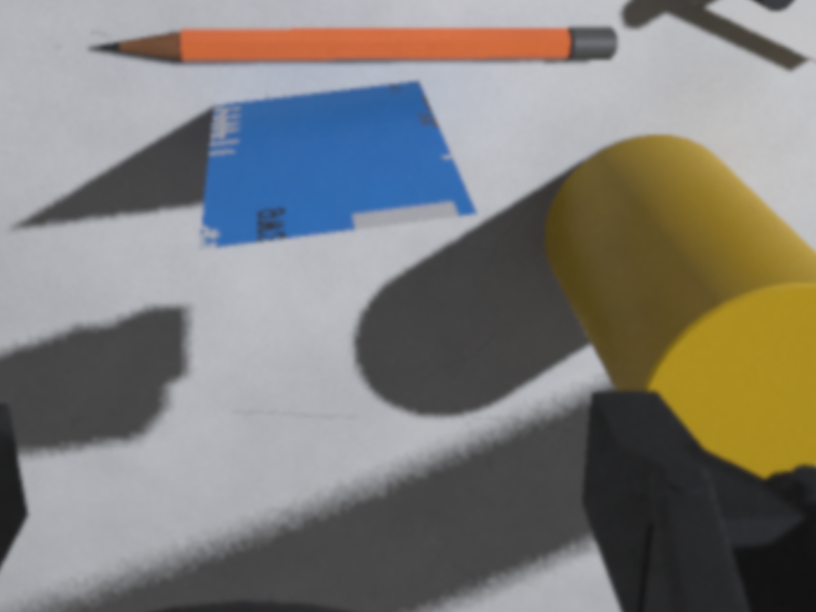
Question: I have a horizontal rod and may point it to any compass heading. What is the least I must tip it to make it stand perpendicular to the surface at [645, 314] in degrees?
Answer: approximately 0 degrees

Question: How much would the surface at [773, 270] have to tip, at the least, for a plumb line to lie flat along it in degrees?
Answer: approximately 0 degrees

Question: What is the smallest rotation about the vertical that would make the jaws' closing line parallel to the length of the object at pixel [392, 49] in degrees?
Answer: approximately 2 degrees

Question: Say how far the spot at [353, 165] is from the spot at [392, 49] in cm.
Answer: approximately 4 cm

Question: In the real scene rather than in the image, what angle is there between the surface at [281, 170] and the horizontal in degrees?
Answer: approximately 90 degrees

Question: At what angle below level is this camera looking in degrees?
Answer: approximately 55 degrees

